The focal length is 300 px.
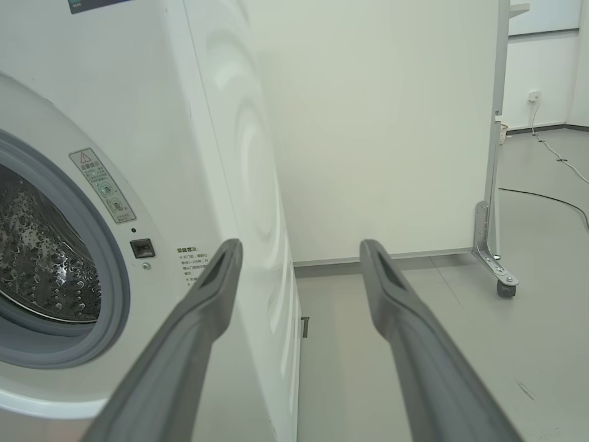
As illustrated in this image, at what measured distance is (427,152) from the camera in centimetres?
89.3

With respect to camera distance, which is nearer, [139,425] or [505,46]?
[139,425]

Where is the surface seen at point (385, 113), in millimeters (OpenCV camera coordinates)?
(245, -297, 861)

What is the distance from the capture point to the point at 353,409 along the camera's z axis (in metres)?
0.61

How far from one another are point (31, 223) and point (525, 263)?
1397 mm

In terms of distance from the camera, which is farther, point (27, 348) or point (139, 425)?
point (27, 348)

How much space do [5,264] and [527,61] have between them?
3764 millimetres

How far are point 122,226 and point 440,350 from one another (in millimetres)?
325

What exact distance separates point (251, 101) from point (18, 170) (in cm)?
33.6

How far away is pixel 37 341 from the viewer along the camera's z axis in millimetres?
412

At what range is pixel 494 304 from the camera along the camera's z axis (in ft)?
2.76

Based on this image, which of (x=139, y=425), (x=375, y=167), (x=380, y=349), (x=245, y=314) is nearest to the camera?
(x=139, y=425)

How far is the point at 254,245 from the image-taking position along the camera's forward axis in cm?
41.5

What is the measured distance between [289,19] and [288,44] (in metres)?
0.06

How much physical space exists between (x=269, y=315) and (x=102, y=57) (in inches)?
14.26

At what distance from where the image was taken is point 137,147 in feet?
0.87

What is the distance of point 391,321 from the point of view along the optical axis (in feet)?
0.27

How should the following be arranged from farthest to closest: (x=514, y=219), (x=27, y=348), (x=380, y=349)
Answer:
(x=514, y=219)
(x=380, y=349)
(x=27, y=348)

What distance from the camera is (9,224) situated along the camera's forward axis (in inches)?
23.24

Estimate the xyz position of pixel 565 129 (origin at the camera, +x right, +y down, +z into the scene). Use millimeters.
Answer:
(2462, -837, 2797)

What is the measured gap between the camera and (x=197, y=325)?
0.234 feet

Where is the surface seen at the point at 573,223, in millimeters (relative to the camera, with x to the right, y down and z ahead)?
(1096, 9, 1189)
